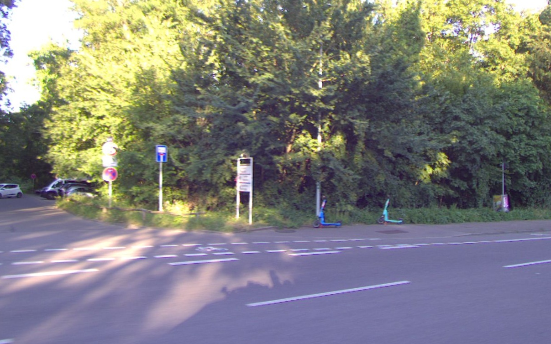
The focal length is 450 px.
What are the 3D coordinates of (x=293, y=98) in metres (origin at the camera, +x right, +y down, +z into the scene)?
(0.69, -2.77, 17.76)

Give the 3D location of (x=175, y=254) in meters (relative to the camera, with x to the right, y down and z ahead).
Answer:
(-2.21, 1.76, 9.88)

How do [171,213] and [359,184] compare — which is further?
[359,184]

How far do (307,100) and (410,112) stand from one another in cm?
613

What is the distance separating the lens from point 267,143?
16134 millimetres

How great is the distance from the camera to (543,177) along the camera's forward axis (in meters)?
28.2

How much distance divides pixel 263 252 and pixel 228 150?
27.3ft

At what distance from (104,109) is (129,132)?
291cm

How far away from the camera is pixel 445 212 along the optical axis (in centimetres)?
2184

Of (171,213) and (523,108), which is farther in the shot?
(523,108)

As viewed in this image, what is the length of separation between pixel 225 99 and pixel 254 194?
13.0 feet

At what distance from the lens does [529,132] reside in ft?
86.8

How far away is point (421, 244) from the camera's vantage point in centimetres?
1262

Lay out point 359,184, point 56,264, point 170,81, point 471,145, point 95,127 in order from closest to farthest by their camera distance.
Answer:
point 56,264 < point 170,81 < point 359,184 < point 471,145 < point 95,127

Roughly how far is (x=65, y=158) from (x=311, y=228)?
51.6 feet

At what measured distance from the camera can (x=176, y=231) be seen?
14.8 m

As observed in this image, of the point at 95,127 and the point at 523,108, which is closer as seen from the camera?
the point at 95,127

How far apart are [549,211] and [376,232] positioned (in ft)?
55.1

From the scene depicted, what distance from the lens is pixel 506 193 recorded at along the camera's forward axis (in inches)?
1174

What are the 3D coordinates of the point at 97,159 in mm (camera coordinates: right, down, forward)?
(-9008, -594, 22554)

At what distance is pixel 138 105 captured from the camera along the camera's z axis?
70.1 feet

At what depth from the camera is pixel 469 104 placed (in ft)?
78.6

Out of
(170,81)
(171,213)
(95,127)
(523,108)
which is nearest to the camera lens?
(171,213)
